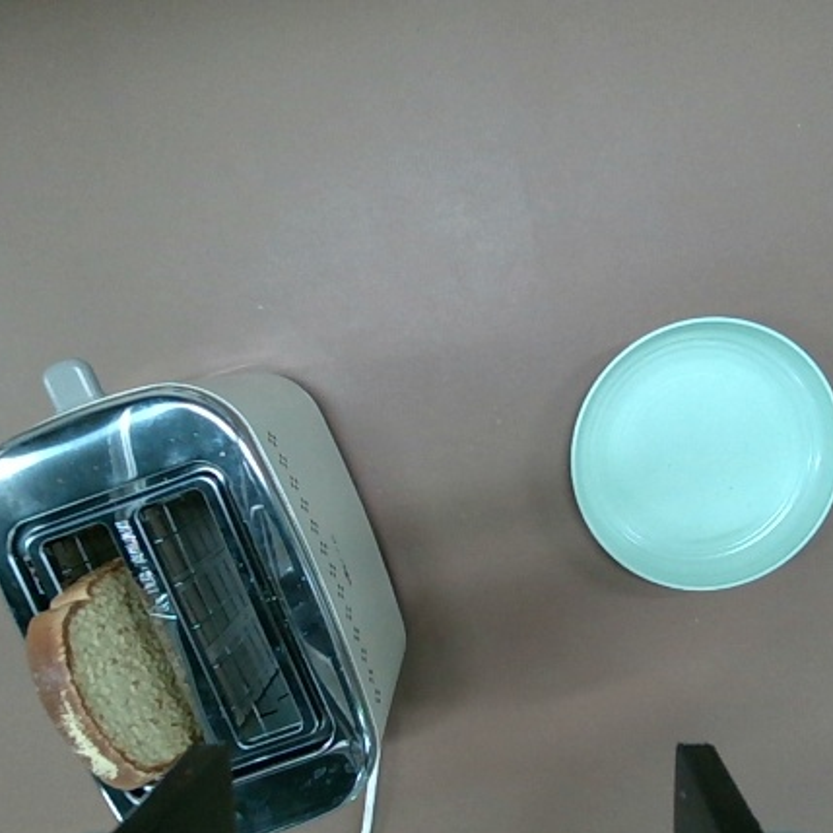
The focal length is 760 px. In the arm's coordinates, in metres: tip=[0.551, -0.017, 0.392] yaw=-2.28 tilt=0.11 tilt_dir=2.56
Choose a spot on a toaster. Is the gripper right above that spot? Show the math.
Toaster: pixel (197, 593)
Going straight down, the gripper lands at: (481, 452)
Offset right in the image ≈ -0.148 m
Offset up in the image ≈ -0.043 m
Image right, in the arm's axes = (cos(yaw), sin(yaw)) = (cos(-2.28), sin(-2.28)) = (-0.651, -0.759)
Image up, in the arm's axes = (-sin(yaw), cos(yaw)) = (0.759, -0.651)
Move = offset right × image right + offset up × image up = -0.148 × (-0.651, -0.759) + (-0.043) × (0.759, -0.651) = (0.064, 0.140) m
Target = tip + move = (0.551, -0.017) + (0.064, 0.140) = (0.615, 0.123) m
Length of the move = √(0.064² + 0.140²) = 0.154 m
Lined up (within 0.02 m)? 0.154 ≥ 0.02, so no
